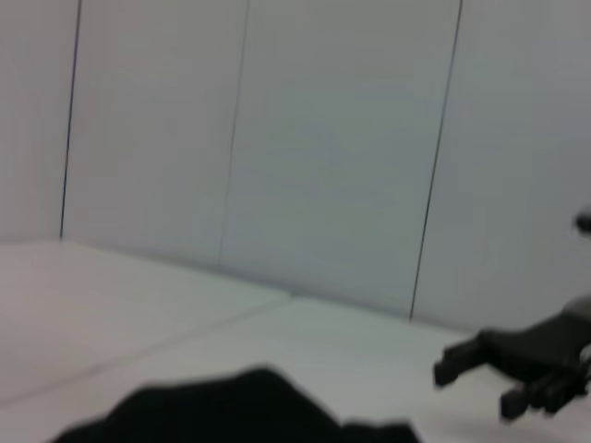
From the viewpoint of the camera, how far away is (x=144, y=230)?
1.13 m

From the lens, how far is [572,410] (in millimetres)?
615

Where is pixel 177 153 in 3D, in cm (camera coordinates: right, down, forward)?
(-21.6, -13.9, 109.5)

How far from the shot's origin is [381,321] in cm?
88.7

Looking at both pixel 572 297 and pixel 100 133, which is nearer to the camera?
pixel 572 297

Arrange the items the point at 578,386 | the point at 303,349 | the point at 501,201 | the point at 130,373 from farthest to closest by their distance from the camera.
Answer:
the point at 501,201, the point at 303,349, the point at 130,373, the point at 578,386

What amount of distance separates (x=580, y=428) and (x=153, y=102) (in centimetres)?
89.5

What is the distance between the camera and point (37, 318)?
27.45 inches

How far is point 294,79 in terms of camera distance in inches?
39.18

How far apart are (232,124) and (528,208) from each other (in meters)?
0.53

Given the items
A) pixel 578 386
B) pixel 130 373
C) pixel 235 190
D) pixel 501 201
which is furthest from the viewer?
pixel 235 190

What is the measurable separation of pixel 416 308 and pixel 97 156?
0.71 metres

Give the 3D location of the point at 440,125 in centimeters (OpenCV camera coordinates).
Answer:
(23.9, -15.7, 89.5)

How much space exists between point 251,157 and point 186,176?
146 millimetres

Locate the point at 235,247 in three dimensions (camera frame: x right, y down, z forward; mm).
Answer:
(-101, 43, 1056)

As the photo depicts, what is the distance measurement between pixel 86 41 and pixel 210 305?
658 millimetres

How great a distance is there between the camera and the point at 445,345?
2.617ft

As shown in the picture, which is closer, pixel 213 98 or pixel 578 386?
pixel 578 386

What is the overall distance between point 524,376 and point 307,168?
1.909ft

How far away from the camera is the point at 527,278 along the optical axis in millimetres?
849

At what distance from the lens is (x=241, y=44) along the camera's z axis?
1.03 meters

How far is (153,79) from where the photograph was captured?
3.633ft

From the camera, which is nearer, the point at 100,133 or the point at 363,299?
the point at 363,299
